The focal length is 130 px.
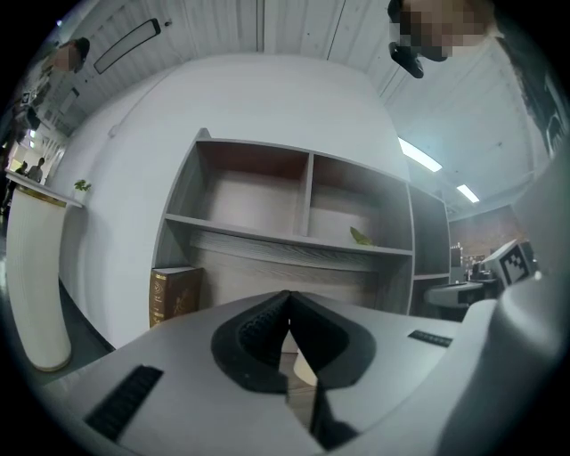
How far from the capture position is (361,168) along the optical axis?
317 mm

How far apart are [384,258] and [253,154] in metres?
0.508

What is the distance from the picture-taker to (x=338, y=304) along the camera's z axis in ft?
0.274

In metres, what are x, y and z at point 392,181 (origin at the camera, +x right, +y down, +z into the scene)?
(0.315, -0.140, 0.331)

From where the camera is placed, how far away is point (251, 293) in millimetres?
347

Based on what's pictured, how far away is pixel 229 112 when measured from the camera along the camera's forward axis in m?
0.482

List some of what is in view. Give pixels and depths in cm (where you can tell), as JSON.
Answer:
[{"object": "white pot", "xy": [300, 365]}, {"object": "book", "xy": [172, 292], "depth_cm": 20.8}]

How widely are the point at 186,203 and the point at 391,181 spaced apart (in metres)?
0.582

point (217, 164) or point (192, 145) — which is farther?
point (217, 164)

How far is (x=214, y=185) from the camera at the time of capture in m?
0.394

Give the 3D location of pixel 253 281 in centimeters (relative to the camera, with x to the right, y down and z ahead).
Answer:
(-9.3, 15.1, 35.3)

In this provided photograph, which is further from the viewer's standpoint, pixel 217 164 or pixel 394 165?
pixel 394 165

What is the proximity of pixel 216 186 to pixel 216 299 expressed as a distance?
1.133ft

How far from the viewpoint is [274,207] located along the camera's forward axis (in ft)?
1.318

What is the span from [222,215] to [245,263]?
0.158 m

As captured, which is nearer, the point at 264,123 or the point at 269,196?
the point at 269,196

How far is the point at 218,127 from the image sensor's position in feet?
1.505

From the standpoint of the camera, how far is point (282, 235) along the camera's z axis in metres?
0.252
